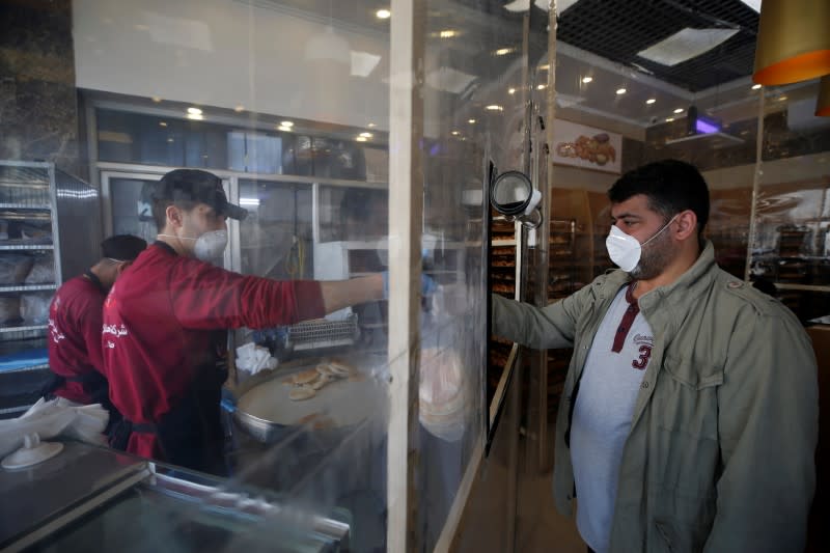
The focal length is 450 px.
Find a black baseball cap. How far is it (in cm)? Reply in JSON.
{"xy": [197, 191], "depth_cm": 122.3}
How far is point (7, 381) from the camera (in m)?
1.071
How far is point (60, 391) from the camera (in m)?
1.127
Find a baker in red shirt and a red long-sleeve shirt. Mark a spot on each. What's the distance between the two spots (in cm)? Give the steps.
Baker in red shirt: pixel (193, 323), depth ≈ 131.3 cm
Red long-sleeve shirt: pixel (183, 328), depth ≈ 130.6 cm
Difference across the image ≈ 3.1 cm
Depth difference = 131.3 - 130.6 = 0.7 cm
Straight-line distance = √(difference across the image² + depth difference²) = √(3.1² + 0.7²) = 3.2 cm
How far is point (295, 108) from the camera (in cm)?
147.4
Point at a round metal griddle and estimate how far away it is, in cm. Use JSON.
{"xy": [310, 413], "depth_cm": 166.7}
